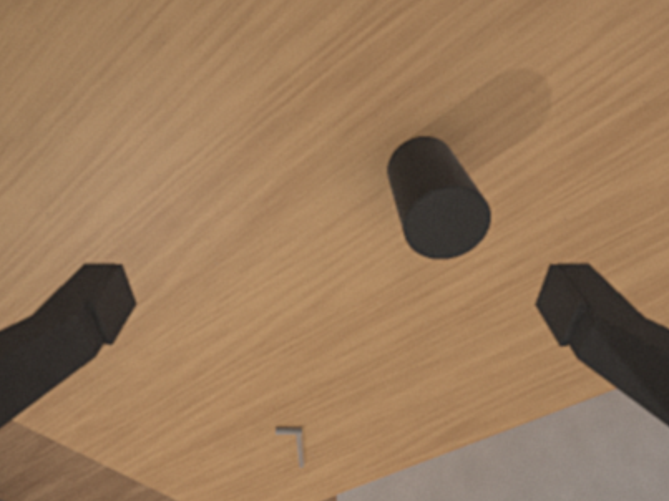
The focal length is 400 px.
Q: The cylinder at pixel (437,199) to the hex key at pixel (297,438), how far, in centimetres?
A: Roughly 31.2 centimetres in a straight line.
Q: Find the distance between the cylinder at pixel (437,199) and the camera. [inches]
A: Its depth is about 7.0 inches.
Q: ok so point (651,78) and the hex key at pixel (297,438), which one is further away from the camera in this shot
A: the hex key at pixel (297,438)
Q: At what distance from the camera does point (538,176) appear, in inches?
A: Point (538,176) sits about 9.7 inches away.
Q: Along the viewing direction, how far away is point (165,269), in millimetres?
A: 284 millimetres.
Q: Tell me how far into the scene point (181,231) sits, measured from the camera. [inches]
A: Approximately 10.5 inches.
